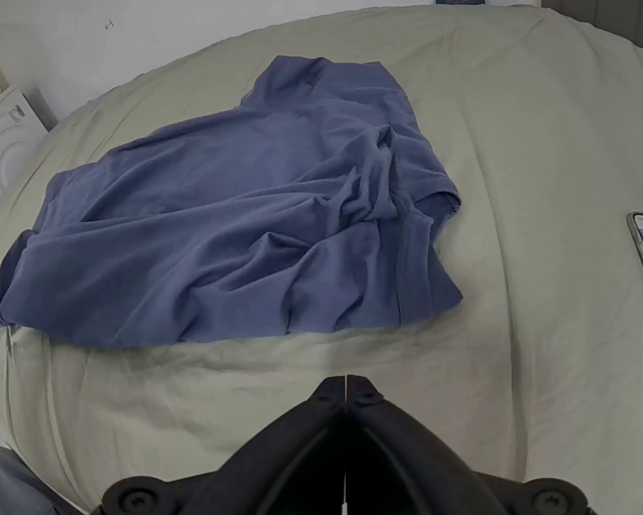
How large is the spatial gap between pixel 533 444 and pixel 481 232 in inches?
5.65

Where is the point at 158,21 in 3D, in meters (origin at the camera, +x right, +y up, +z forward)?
(-0.632, 0.866, 0.785)

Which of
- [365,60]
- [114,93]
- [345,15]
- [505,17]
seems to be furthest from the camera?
[114,93]

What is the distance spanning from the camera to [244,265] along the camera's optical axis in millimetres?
196

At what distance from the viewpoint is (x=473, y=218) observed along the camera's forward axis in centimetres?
20.0

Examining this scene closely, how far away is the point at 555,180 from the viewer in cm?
19.8

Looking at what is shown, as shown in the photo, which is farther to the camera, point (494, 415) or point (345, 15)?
point (345, 15)

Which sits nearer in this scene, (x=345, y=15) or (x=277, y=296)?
(x=277, y=296)

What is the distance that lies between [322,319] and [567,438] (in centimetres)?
16.3

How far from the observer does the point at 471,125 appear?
0.834 ft

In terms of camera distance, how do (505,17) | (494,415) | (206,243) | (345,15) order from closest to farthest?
(494,415) < (206,243) < (505,17) < (345,15)

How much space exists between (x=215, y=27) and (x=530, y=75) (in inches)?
40.49

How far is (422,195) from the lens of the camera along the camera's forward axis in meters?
0.201

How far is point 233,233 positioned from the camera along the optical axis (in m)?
0.206

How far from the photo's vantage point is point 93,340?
20.4cm

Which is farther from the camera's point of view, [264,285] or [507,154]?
[507,154]

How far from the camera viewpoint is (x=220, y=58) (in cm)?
61.5

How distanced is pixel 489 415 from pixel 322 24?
0.834m

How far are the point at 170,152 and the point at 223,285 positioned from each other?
0.242 meters

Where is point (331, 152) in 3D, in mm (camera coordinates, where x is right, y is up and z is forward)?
(8, 92, 254)

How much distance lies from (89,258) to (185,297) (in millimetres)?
125

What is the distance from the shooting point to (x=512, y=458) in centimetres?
11.4

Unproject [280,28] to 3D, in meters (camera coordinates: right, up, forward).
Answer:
(-0.128, 0.643, 0.688)
